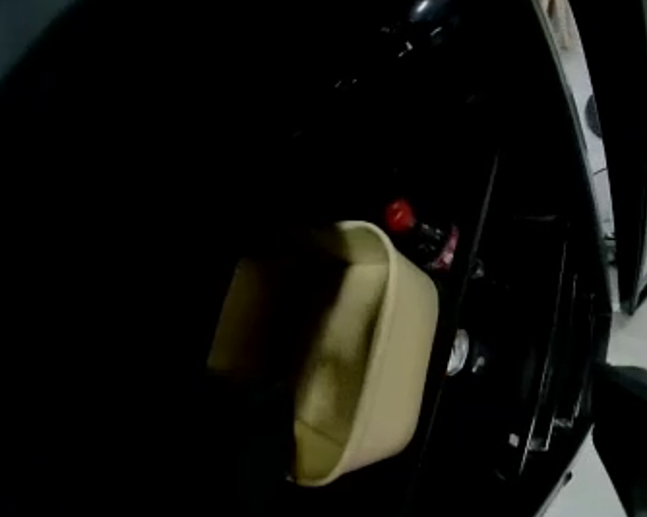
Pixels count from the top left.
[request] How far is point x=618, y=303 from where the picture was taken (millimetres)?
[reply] That's 487 mm.
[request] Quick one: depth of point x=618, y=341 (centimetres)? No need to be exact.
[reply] That's 48 cm.
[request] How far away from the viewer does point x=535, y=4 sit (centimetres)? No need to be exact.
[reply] Somewhere near 10 cm.
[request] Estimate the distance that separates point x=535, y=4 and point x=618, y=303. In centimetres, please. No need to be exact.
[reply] Around 79 cm, point to point.
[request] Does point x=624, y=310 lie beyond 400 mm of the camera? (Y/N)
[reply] Y
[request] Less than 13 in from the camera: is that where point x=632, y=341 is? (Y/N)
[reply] N
